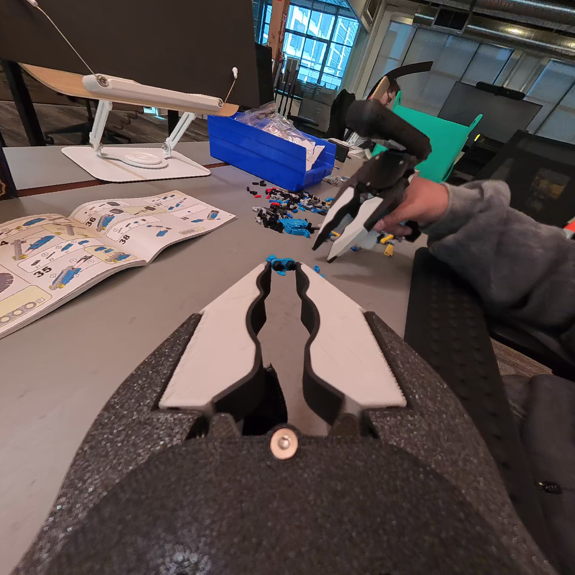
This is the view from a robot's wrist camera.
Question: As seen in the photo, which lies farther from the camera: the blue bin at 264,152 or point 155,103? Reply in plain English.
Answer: The blue bin at 264,152 is farther.

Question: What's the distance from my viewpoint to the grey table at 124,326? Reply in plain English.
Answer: Roughly 20.9 cm from the viewpoint.

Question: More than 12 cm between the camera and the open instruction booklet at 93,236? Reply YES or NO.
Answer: YES

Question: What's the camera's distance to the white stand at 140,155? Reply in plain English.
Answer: Roughly 48.8 cm from the viewpoint.

